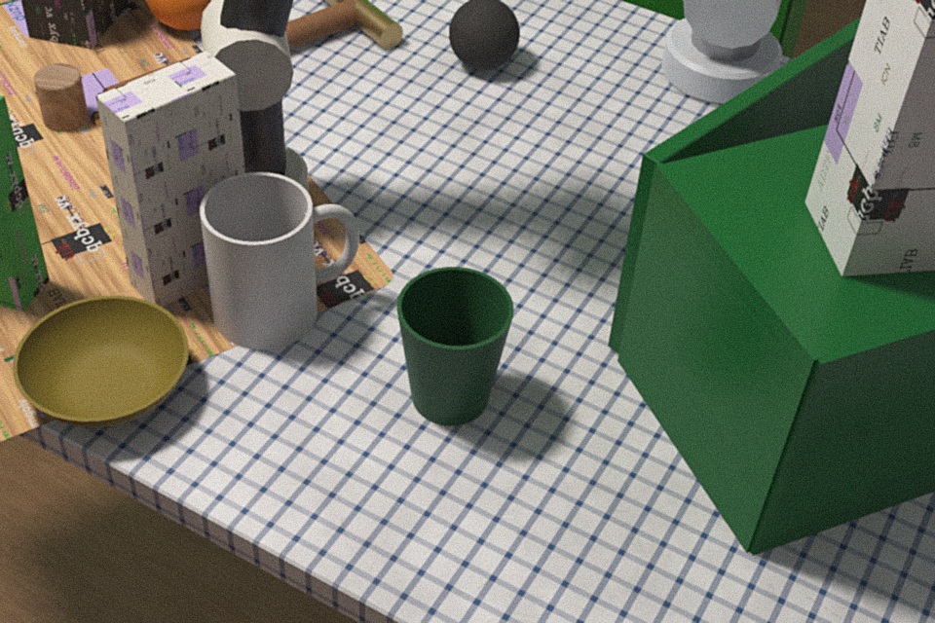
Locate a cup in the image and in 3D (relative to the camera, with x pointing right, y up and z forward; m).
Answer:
(455,321), at (-0.009, -0.007, 0.928)

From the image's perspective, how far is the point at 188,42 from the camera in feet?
4.061

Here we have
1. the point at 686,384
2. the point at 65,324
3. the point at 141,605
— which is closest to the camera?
the point at 686,384

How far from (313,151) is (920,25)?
59.6cm

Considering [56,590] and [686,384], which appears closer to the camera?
[686,384]

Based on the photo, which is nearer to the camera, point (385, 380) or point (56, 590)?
point (385, 380)

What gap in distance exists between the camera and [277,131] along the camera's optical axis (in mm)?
1014

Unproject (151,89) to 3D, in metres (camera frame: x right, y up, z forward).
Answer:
(-0.215, 0.151, 0.885)

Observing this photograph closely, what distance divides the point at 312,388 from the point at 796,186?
0.365m

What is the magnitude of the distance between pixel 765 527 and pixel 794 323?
15.8cm

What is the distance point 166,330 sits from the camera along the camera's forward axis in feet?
3.081

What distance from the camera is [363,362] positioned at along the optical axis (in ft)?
3.145

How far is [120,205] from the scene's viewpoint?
0.939 m

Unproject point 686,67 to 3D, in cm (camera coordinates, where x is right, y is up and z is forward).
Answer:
(20.1, 22.5, 119.8)

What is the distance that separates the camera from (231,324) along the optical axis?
951 millimetres

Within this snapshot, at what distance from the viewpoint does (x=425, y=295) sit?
0.905 meters

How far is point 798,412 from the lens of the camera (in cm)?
75.6

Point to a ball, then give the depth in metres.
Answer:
(484, 33), 1.181 metres

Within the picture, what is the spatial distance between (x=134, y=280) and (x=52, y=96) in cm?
21.9
